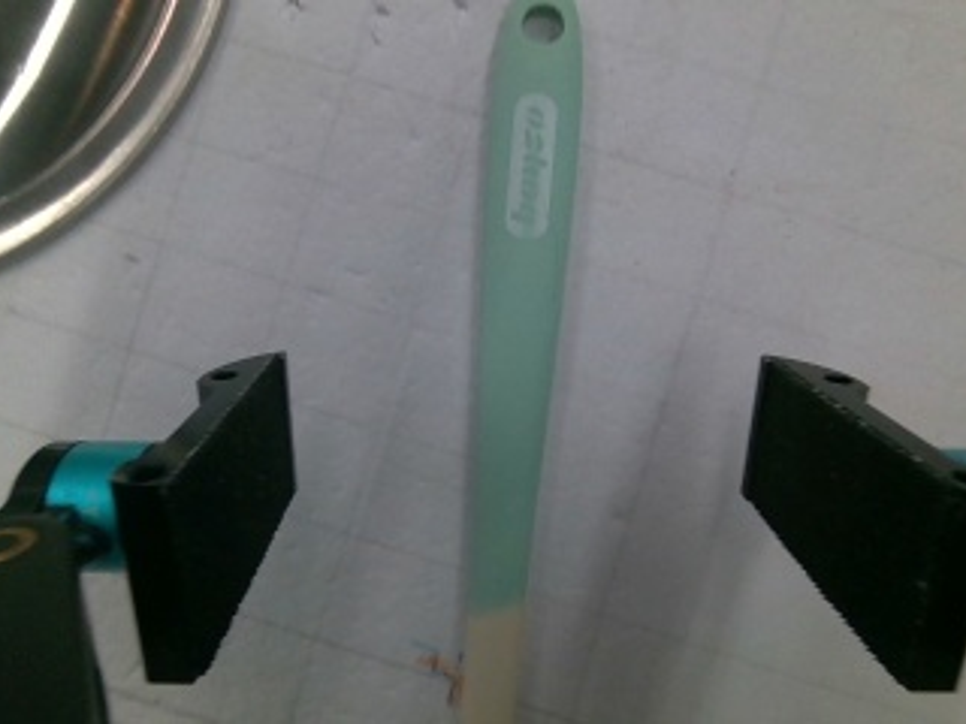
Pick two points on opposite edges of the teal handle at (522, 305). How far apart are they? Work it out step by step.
Physical size ≈ 1.4 cm
Edge pixels: (480, 303), (558, 308)
Size in pixels = √((558 − 480)² + (308 − 303)²) = 78 px
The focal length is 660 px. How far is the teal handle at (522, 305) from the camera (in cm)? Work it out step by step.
Depth = focal length × physical size / size in pixels = 660 × 1.4 / 78 = 11.8 cm
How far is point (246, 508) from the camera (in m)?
0.079
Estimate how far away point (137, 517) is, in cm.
6.2
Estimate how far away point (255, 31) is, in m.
0.117
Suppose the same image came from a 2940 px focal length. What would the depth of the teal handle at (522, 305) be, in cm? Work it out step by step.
Depth = focal length × physical size / size in pixels = 2940 × 1.4 / 78 = 52.8 cm
